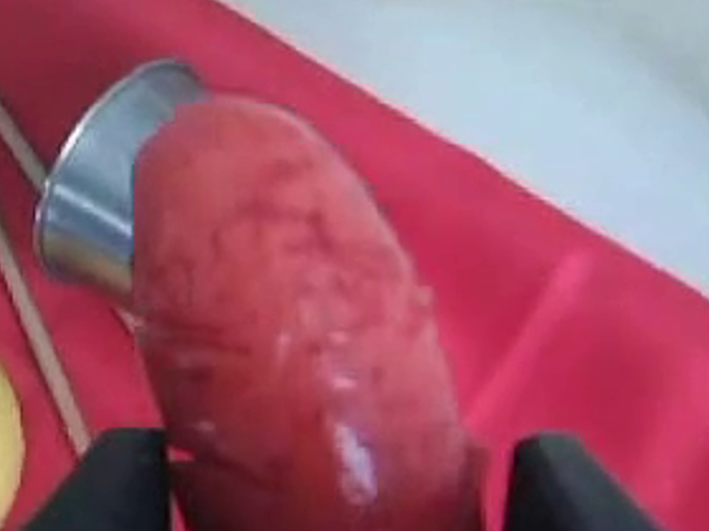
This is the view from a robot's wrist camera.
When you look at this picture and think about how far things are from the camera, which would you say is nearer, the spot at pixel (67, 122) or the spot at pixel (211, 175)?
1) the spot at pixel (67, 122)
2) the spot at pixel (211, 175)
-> 2
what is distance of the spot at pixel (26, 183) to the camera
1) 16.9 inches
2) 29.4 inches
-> 1
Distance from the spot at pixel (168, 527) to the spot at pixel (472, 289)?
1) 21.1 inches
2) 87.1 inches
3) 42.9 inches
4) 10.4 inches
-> 4
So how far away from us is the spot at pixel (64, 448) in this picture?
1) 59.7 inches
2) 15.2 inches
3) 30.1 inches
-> 2
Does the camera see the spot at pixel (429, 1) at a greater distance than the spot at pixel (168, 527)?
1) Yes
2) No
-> 1
